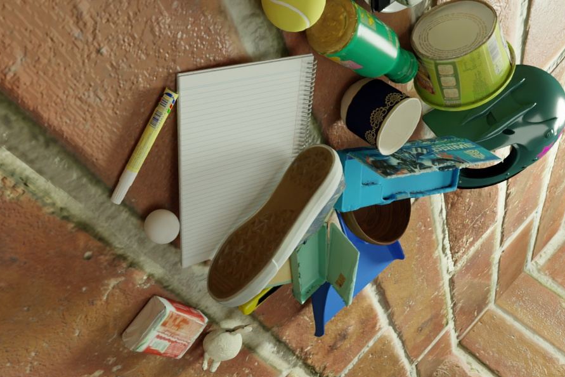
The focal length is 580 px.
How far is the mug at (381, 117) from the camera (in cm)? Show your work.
Endpoints: (342, 96), (412, 133)
Actual size ≈ 11.2 cm
Apparent size = √((412 − 342)² + (133 − 96)²) = 79 px
Distance from the camera = focal length × actual size ÷ apparent size = 580 × 11.2 ÷ 79 = 82.2 cm
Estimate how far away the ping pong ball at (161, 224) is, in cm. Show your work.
Endpoints: (143, 226), (180, 226)
Actual size ≈ 4.2 cm
Apparent size = 180 − 143 = 37 px
Distance from the camera = focal length × actual size ÷ apparent size = 580 × 4.2 ÷ 37 = 65.8 cm
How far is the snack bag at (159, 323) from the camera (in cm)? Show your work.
Endpoints: (121, 338), (208, 320)
Actual size ≈ 12.3 cm
Apparent size = √((208 − 121)² + (338 − 320)²) = 89 px
Distance from the camera = focal length × actual size ÷ apparent size = 580 × 12.3 ÷ 89 = 80.2 cm
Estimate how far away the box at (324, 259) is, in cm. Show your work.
Endpoints: (332, 222), (300, 302)
Actual size ≈ 13.7 cm
Apparent size = √((332 − 300)² + (302 − 222)²) = 86 px
Distance from the camera = focal length × actual size ÷ apparent size = 580 × 13.7 ÷ 86 = 92.4 cm
